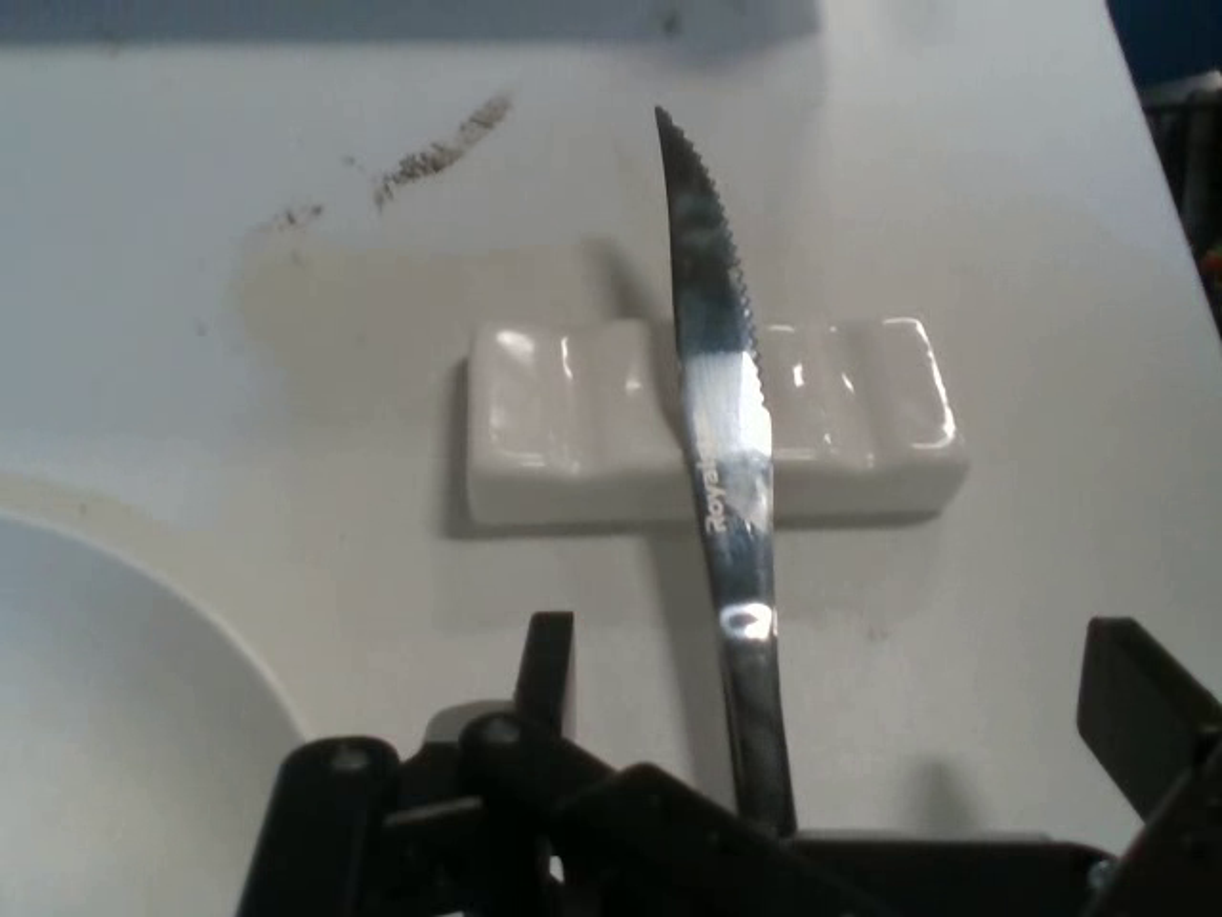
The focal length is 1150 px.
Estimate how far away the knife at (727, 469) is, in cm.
22.7
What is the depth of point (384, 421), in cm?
25.0
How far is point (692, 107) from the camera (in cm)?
30.0
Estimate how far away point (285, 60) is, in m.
0.29
